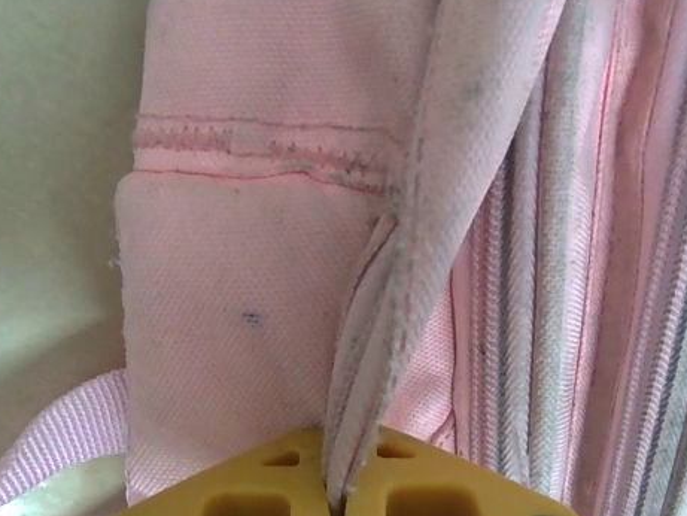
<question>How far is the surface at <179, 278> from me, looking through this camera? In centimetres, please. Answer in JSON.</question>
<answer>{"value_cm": 9.1}</answer>
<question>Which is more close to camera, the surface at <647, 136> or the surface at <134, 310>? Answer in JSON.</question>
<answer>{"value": "surface at <134, 310>"}</answer>
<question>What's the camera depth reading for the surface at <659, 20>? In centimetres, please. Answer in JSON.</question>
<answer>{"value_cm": 12.8}</answer>
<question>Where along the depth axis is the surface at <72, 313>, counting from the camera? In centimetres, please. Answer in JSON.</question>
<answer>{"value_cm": 11.0}</answer>
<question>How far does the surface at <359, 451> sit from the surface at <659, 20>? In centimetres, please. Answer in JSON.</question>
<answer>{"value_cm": 11.5}</answer>
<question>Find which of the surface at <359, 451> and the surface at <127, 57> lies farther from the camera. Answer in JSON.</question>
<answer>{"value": "surface at <127, 57>"}</answer>
